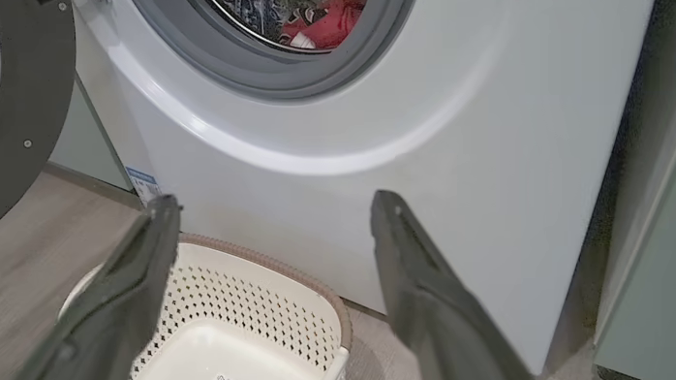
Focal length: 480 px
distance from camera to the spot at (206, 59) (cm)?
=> 47.7cm
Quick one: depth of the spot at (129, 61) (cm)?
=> 52.5cm
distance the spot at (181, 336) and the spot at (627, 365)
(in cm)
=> 48.8cm
